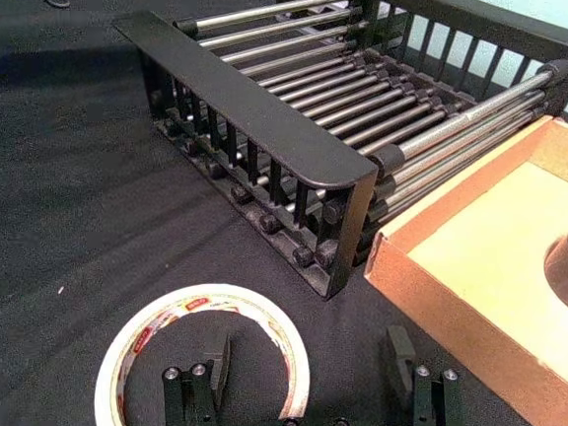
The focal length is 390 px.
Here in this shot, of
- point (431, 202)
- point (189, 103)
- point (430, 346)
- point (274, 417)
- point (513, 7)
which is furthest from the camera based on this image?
point (513, 7)

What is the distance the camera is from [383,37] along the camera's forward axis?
42.8 centimetres

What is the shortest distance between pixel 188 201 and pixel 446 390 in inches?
7.47

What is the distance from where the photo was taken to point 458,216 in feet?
0.858

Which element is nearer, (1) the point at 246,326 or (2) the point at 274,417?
(2) the point at 274,417

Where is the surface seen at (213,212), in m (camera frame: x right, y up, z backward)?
(-0.046, 0.000, -0.258)

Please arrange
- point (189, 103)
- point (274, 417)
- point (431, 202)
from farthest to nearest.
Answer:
point (189, 103) > point (431, 202) > point (274, 417)

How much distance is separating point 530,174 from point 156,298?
28.8cm

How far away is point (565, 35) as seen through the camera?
0.279 meters

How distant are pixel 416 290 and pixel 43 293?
0.194 m

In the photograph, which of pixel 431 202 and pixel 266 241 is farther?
pixel 266 241

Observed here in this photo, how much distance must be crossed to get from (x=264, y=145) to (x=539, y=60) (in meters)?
0.250

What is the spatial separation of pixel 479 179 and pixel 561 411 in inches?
5.71

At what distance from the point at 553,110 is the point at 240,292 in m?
0.272

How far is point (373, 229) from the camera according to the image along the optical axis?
20.9cm

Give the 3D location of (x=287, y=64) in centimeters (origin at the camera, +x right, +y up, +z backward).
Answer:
(0.3, 13.9, -36.5)

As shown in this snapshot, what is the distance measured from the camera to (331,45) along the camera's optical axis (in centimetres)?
39.4

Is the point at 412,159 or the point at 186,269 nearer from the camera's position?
the point at 412,159

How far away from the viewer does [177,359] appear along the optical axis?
186 millimetres

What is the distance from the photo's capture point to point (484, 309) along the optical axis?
0.688ft

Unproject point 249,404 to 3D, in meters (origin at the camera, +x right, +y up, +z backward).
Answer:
(-0.015, -0.086, -0.171)

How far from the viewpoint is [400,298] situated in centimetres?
20.3

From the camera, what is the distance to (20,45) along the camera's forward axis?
1.409 ft
